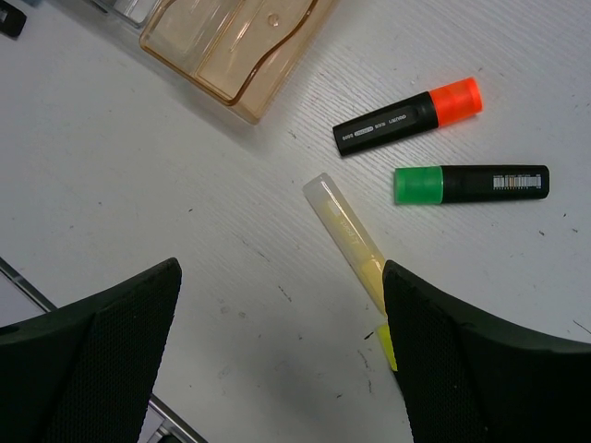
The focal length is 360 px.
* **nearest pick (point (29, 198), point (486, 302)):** point (486, 302)
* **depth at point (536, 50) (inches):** 10.1
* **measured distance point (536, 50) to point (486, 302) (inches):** 7.3
